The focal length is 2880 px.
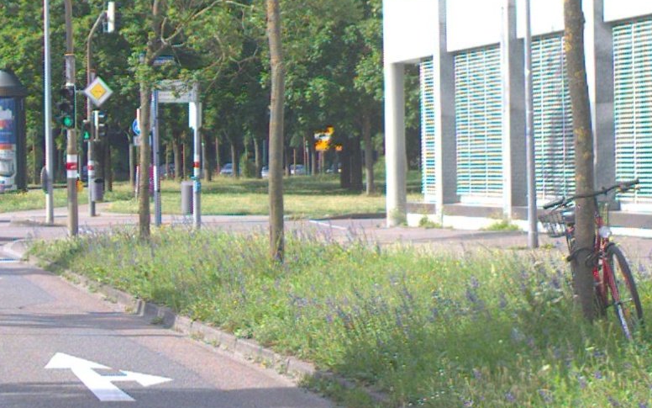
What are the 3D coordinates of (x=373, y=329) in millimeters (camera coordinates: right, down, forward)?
(358, 939, 21879)

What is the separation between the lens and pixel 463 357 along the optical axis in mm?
18448

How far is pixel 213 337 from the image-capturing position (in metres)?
26.2

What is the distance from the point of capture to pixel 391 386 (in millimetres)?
18818

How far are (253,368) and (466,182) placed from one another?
104 feet

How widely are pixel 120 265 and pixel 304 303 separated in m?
12.9

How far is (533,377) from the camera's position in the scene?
55.5 feet

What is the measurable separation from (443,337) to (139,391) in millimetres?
2123

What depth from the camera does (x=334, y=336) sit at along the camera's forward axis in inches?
834

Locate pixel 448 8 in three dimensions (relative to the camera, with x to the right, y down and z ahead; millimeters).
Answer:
(2333, -3701, 55338)

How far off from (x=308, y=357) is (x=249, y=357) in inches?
50.8

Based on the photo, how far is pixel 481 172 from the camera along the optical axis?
53397mm

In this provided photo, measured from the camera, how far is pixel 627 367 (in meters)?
15.4

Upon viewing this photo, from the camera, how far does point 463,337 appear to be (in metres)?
19.2

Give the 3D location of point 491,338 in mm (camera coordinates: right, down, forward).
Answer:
(1029, 830, 18014)

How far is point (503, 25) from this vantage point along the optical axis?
167ft
